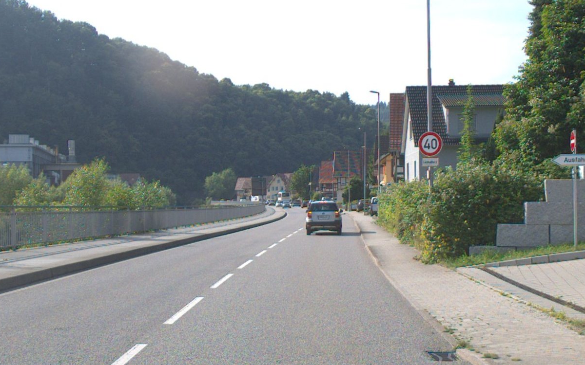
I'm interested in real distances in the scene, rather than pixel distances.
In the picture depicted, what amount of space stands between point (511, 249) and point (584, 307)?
739cm

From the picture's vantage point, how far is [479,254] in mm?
17888

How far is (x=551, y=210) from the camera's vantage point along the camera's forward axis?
713 inches

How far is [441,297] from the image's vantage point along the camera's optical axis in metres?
12.7

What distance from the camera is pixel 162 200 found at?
38115 mm

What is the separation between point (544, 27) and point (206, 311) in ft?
47.4

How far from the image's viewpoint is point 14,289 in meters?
14.3

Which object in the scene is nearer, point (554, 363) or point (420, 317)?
point (554, 363)

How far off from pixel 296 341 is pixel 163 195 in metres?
30.2

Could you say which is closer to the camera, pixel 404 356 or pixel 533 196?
pixel 404 356

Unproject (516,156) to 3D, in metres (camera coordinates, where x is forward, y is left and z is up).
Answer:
(21.52, -6.15, 0.68)

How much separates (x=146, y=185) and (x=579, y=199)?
2451 cm

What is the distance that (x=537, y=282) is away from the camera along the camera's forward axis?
13728 mm

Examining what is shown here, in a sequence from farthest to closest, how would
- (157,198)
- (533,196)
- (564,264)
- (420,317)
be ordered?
(157,198)
(533,196)
(564,264)
(420,317)

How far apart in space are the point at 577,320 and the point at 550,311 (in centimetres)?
112

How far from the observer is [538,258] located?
16.6 metres

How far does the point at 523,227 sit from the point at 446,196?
1963mm

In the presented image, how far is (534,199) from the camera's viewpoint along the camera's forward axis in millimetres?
18826

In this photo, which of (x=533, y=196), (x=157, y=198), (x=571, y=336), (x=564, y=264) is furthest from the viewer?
(x=157, y=198)

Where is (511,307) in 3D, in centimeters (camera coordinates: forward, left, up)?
(1094, -308, -167)

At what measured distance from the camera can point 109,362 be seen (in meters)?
7.60

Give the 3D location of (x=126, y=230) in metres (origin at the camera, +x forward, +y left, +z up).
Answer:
(33.75, 7.09, -1.96)

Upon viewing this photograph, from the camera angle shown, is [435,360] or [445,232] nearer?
[435,360]
